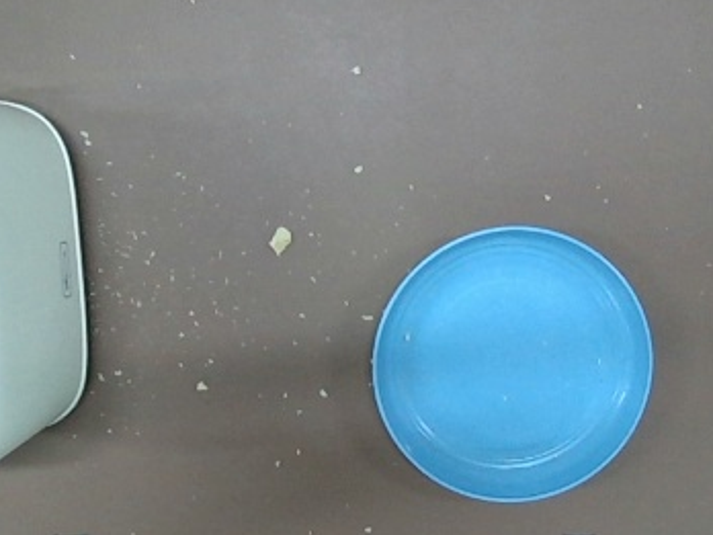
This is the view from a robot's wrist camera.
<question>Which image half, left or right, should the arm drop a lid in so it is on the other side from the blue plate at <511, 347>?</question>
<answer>Left.</answer>
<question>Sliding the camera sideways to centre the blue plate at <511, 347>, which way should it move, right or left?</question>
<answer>Right.</answer>
